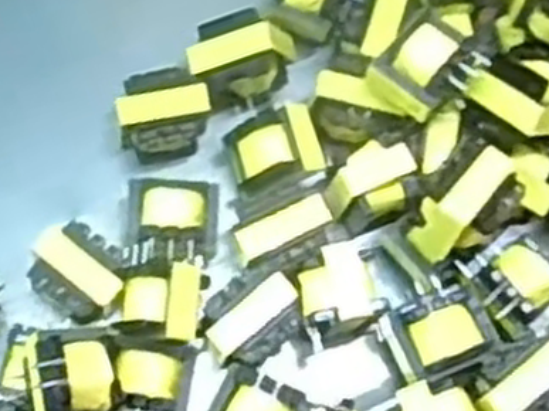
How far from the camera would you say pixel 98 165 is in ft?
0.962

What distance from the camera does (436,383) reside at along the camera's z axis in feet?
0.863

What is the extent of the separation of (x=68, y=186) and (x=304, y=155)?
67mm

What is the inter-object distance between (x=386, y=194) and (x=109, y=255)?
0.074 meters

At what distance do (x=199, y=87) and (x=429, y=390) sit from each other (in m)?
0.098

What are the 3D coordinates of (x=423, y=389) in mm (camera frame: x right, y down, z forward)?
(35, 44, 260)

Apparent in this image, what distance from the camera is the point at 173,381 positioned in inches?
10.22

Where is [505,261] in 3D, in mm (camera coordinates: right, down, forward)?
(59, 14, 278)

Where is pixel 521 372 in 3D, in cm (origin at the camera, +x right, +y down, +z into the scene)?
(6.0, 4.1, 26.8)

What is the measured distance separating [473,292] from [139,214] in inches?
3.44

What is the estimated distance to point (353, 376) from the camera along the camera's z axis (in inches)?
11.67

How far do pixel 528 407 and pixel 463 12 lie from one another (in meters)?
0.108

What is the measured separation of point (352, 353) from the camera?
0.301 m

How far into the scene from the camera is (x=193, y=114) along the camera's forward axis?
279 mm

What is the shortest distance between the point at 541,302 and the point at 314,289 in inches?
2.27

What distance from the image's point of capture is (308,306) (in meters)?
0.266

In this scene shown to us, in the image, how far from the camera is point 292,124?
27.6 cm

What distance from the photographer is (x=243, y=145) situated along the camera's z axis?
0.923 feet
